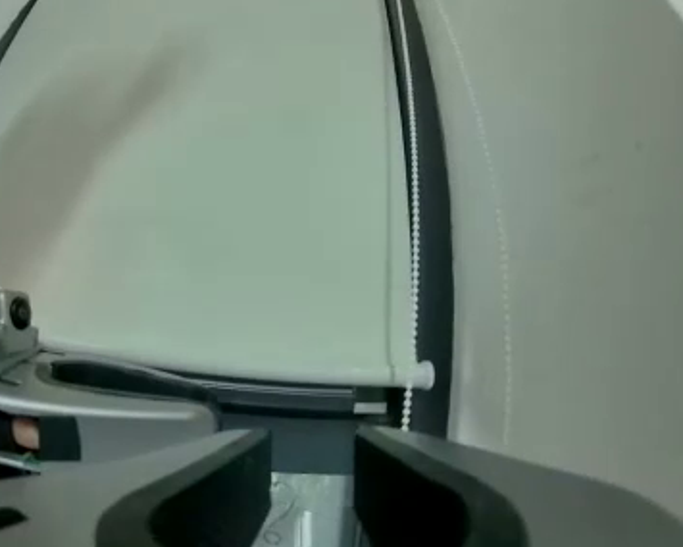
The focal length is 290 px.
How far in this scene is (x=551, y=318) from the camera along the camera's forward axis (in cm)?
14.8

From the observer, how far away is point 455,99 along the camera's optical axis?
265 millimetres

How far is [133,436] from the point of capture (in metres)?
0.092

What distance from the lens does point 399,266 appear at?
26.8cm

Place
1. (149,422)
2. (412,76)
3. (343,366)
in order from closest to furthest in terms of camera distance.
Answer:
1. (149,422)
2. (343,366)
3. (412,76)

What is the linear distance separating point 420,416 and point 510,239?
16.3 centimetres

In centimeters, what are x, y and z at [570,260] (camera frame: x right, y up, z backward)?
(12.2, 0.8, -13.6)

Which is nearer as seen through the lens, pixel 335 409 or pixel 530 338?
pixel 530 338

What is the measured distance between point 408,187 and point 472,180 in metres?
0.065

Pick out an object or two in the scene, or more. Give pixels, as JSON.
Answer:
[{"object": "chain", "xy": [414, 239]}]

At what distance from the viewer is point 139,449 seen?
0.093m

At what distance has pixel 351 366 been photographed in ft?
0.782

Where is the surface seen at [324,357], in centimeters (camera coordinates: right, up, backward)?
(-1.4, -7.1, -23.8)

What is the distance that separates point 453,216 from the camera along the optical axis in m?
0.273

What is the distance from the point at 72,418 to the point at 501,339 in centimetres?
24.3

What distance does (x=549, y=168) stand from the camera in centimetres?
15.1

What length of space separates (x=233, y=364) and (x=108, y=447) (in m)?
0.141

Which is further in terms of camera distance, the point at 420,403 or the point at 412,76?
the point at 412,76
